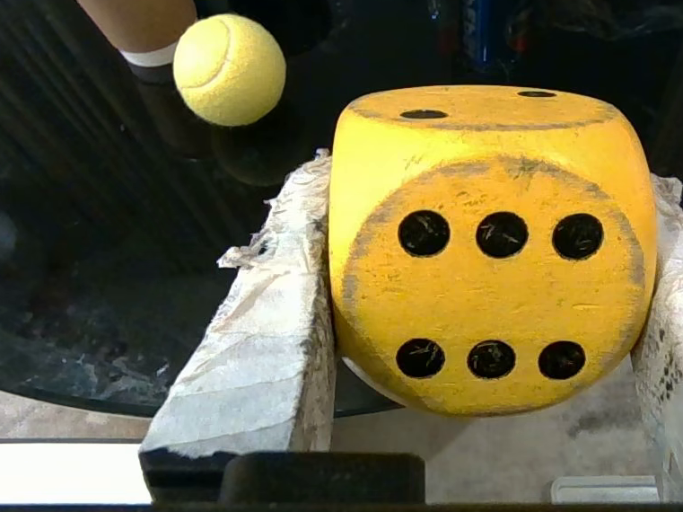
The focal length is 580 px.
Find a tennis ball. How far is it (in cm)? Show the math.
Pixel: (229, 68)
Endpoints: (204, 19), (254, 120)
Size in pixels = √((254 - 204)² + (120 - 19)²) = 113 px
Actual size ≈ 6.3 cm
Depth = focal length × actual size / size in pixels = 580 × 6.3 / 113 = 32.3 cm
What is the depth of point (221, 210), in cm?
33.8
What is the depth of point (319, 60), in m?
0.40
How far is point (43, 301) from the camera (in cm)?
31.1
